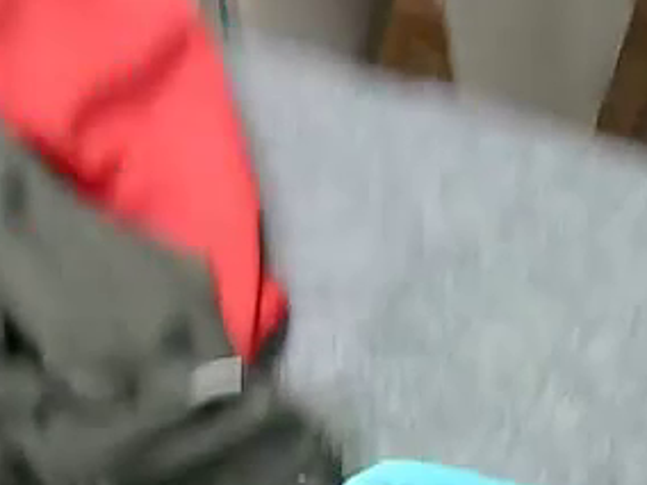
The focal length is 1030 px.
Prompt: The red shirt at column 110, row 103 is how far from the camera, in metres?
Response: 0.462

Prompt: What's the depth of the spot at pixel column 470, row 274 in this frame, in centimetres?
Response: 44.0

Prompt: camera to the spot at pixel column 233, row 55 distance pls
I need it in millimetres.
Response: 511

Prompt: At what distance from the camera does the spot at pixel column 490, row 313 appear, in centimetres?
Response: 43.0

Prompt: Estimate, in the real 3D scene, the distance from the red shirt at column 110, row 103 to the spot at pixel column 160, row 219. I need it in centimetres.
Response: 6.0

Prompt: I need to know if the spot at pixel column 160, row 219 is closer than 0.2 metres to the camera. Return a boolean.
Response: False

